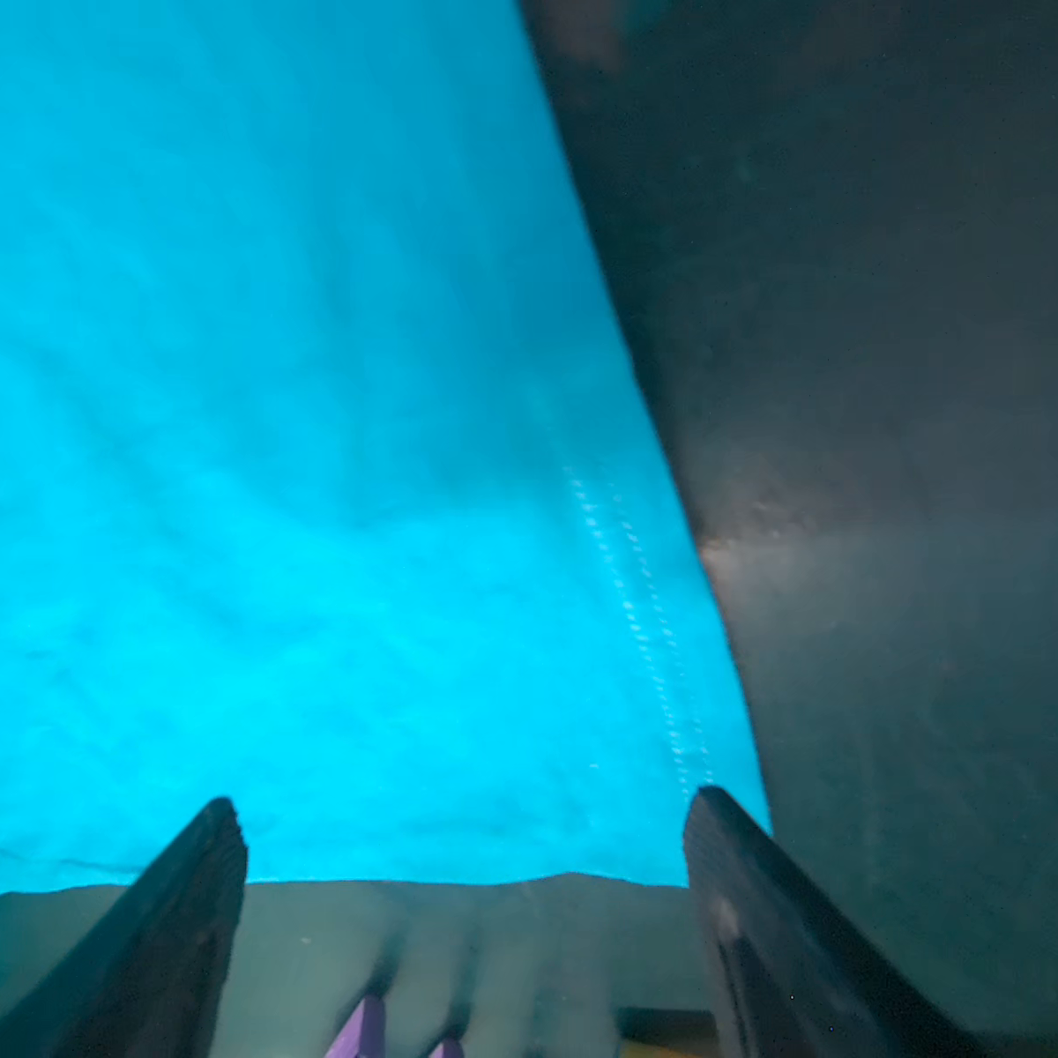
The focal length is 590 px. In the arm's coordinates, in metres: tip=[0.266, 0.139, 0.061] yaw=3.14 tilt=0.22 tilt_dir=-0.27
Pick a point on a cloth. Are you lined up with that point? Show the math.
Cloth: pixel (128, 431)
Spot straight below the gripper: (489, 642)
Offset right in the picture ≈ -0.082 m
Offset up in the picture ≈ 0.044 m
Picture right, in the arm's axes = (cos(yaw), sin(yaw)) = (cos(3.14), sin(3.14)) = (-1.000, 0.002)
Picture up, in the arm's axes = (-sin(yaw), cos(yaw)) = (-0.002, -1.000)
Move = offset right × picture right + offset up × picture up = -0.082 × (-1.000, 0.002) + 0.044 × (-0.002, -1.000) = (0.082, -0.044) m
New position = tip + move = (0.266, 0.139) + (0.082, -0.044) = (0.348, 0.095) m
Distance to move = √(0.082² + (-0.044)²) = 0.093 m
Lined up (within 0.02 m)? 0.093 ≥ 0.02, so no
